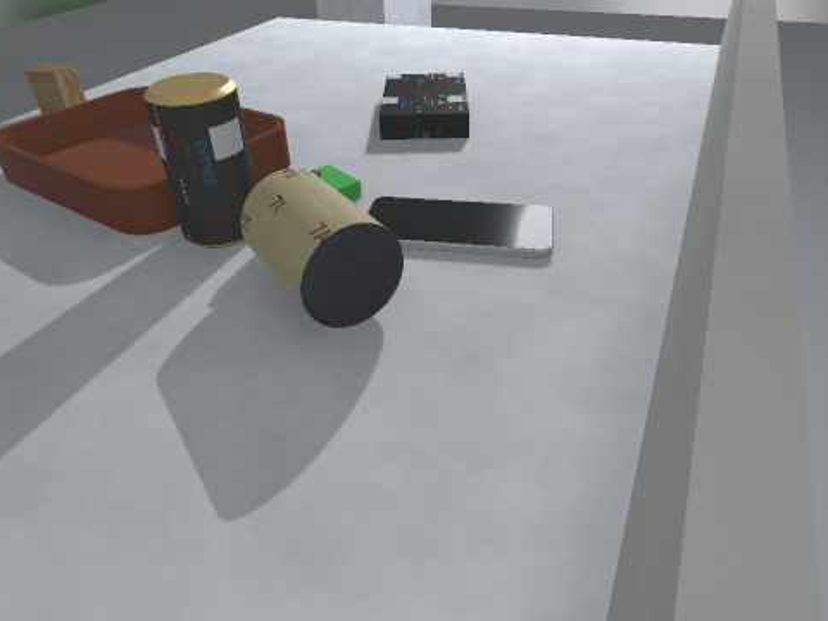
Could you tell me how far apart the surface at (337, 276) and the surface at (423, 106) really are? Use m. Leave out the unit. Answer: 0.367
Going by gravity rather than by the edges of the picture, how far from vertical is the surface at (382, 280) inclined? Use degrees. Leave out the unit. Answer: 0
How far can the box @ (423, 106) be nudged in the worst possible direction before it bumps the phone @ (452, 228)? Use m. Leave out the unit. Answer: 0.152
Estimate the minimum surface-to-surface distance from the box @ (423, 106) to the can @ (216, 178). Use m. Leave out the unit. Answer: 0.197
